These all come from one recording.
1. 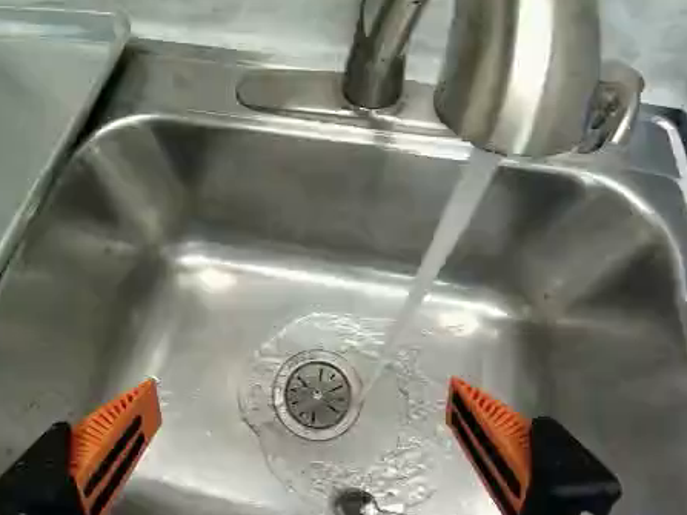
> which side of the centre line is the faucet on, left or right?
Right.
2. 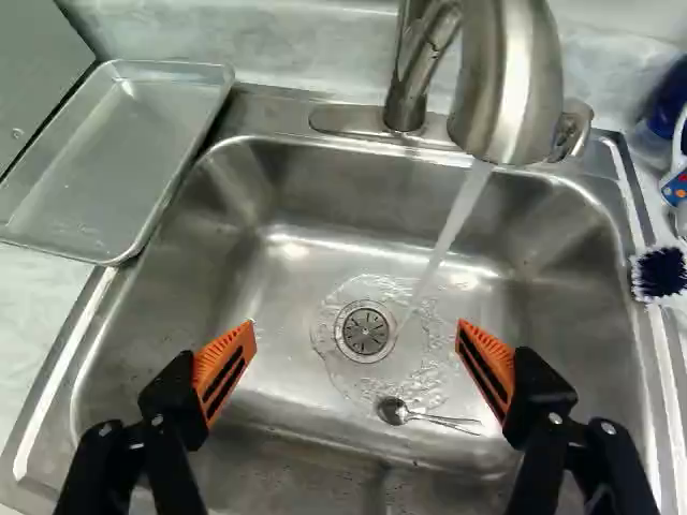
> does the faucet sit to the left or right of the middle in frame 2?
Right.
